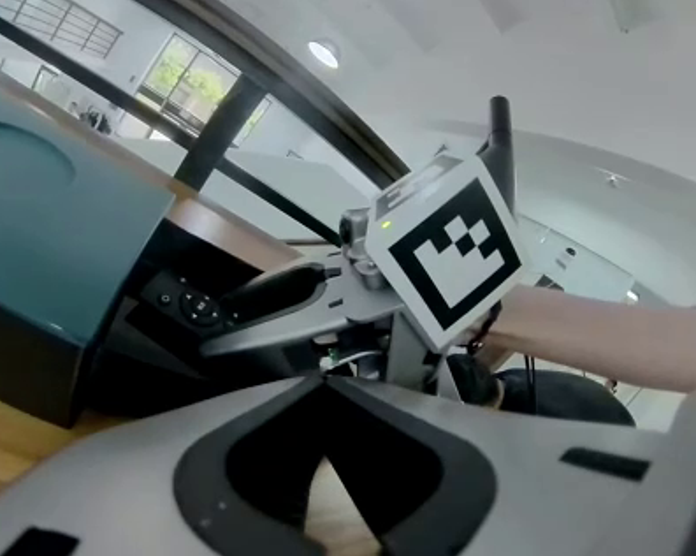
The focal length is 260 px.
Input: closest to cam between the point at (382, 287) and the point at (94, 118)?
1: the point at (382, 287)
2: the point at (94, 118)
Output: 1
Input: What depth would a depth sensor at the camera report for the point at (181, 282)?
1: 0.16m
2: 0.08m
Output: 1
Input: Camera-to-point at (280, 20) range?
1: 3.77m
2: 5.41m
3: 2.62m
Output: 1
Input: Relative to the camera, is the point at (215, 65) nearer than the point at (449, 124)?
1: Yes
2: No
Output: 2
